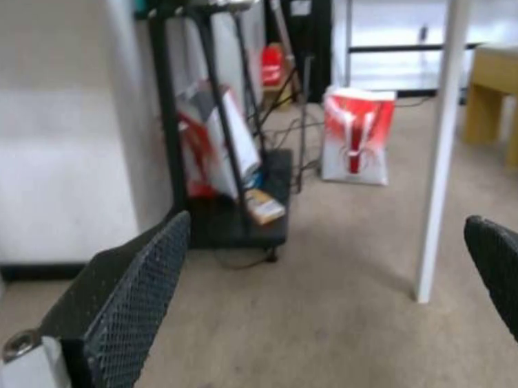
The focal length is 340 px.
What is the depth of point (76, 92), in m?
0.83
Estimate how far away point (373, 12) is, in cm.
267.7
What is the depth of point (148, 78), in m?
1.02
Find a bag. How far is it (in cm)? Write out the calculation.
Pixel: (359, 115)
Edge pixels: (325, 133), (386, 138)
Size in the image = √((386 - 325)² + (138 - 133)²) = 61 px
True size ≈ 26.2 cm
Distance = focal length · true size / size in the image = 340 · 26.2 / 61 = 146.0 cm
